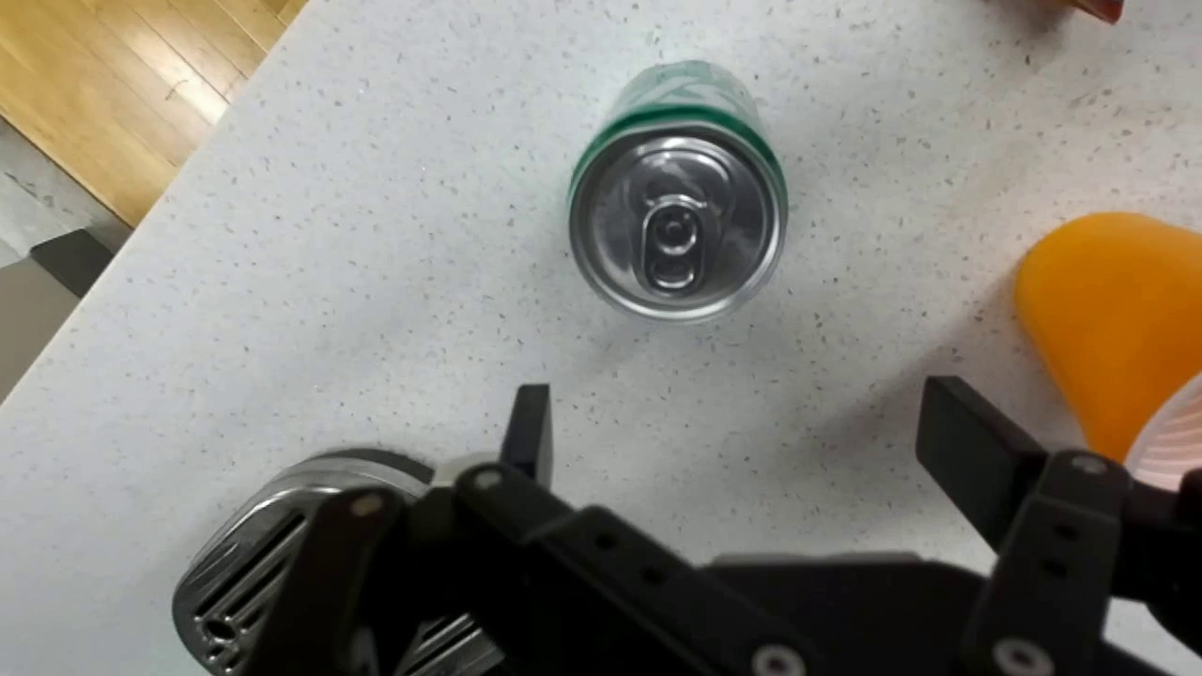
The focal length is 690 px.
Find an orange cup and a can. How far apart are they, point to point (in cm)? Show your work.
Orange cup: at (1108, 297), depth ~ 20.1 cm
Can: at (678, 195), depth ~ 16.0 cm
Offset across the image ~ 13.1 cm
Depth offset = 20.1 - 16.0 = 4.1 cm
Straight-line distance = sqrt(offset across the image**2 + depth offset**2) = sqrt(13.1**2 + 4.1**2) = 13.7 cm
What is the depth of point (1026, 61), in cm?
23.1
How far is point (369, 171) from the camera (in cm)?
27.7
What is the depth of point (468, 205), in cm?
27.8
